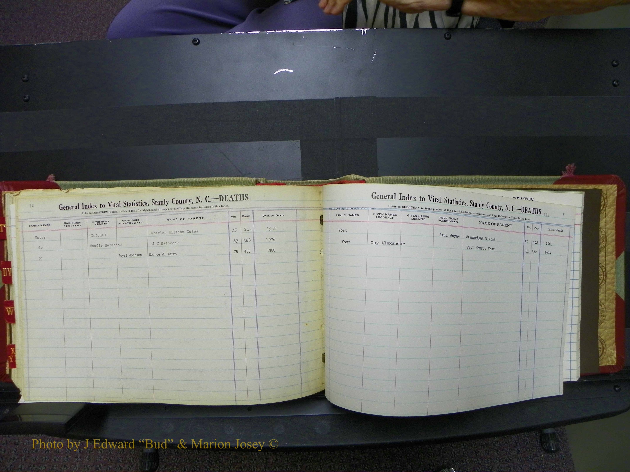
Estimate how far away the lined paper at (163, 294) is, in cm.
50.8
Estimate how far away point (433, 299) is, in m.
0.476
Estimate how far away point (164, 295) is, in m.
0.487
